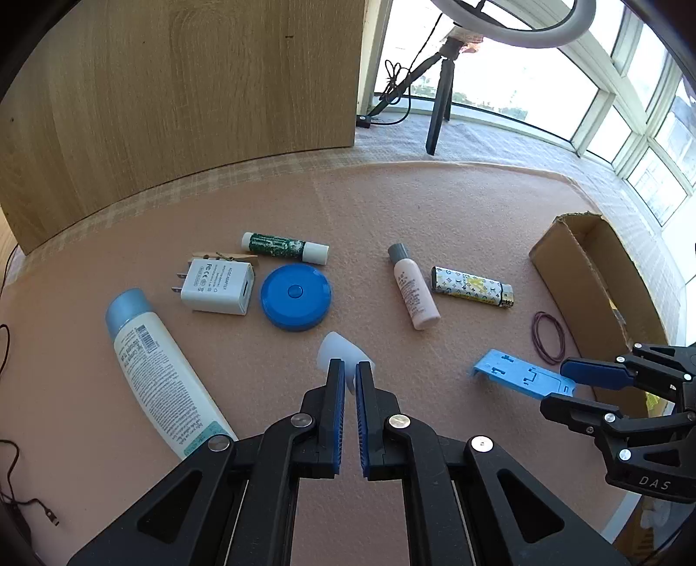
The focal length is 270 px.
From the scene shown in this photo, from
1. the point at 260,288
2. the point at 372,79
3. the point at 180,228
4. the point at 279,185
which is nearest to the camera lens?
the point at 260,288

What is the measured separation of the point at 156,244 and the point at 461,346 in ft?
0.936

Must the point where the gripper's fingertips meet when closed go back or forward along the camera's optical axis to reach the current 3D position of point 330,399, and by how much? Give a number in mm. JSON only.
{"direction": "back", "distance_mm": 40}

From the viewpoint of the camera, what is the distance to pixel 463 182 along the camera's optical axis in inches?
11.97

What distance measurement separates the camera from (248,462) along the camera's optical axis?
0.064 metres

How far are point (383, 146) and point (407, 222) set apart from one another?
0.516ft

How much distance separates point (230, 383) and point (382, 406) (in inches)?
4.46

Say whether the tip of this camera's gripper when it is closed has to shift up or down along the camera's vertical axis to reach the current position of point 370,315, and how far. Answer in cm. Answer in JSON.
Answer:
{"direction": "up", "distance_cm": 2.2}

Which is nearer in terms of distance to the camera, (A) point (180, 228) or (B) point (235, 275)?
(B) point (235, 275)

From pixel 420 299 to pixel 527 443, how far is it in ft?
0.490

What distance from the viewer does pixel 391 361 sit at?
0.180 metres

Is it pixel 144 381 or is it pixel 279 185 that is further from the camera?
pixel 279 185

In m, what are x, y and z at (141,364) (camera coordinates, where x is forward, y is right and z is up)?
(0.127, -0.131, -0.042)

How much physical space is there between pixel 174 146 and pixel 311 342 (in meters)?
0.271

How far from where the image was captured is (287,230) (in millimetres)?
226

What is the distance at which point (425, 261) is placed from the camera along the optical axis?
22.8 centimetres

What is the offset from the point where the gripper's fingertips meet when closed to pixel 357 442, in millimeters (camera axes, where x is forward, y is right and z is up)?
(20, 5, -56)

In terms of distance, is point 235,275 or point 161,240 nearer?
point 235,275

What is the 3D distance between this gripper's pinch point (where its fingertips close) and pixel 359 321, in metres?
0.064

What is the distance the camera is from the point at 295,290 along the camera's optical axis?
183 millimetres

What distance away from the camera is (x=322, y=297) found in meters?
0.184

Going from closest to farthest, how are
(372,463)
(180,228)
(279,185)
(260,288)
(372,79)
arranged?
(372,463) < (260,288) < (180,228) < (279,185) < (372,79)

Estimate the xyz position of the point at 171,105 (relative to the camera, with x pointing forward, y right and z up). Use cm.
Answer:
(18.3, -19.2, 20.6)

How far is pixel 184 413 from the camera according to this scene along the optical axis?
12.2 centimetres

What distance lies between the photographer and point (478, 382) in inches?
7.01

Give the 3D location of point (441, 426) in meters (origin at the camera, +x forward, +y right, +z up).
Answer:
(0.160, 0.063, -0.088)
